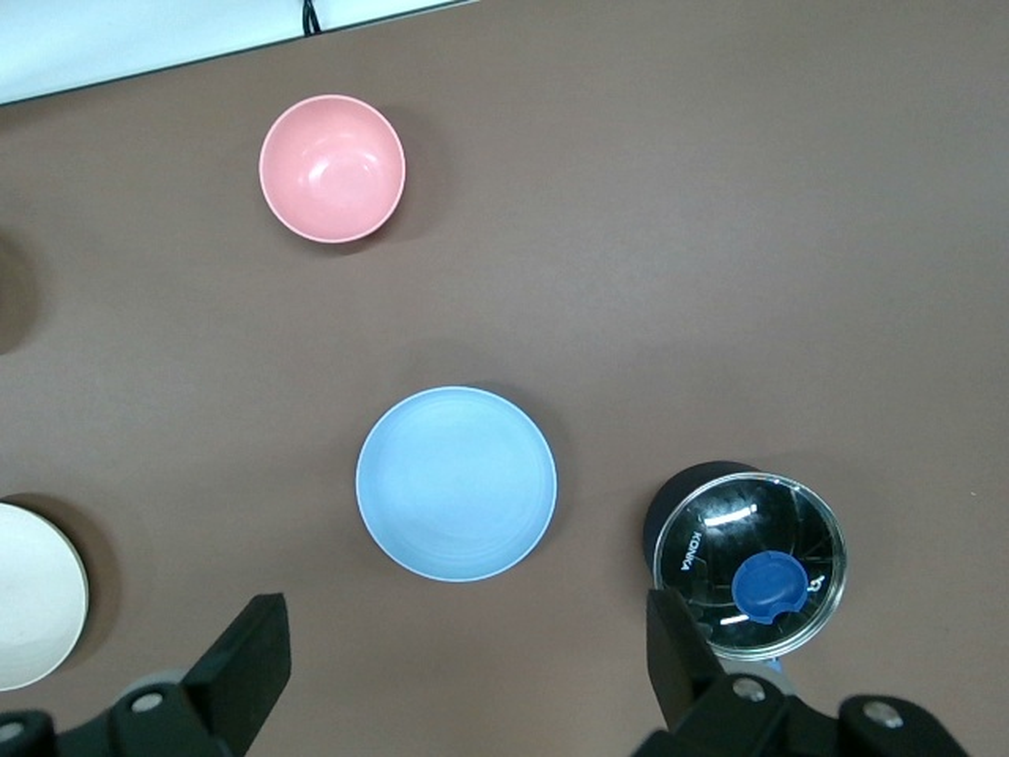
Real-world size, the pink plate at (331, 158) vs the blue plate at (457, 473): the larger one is the blue plate.
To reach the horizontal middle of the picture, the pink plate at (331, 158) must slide right.
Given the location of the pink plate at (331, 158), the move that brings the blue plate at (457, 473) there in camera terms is 12.2 centimetres left, 31.3 centimetres up and 2.3 centimetres back.
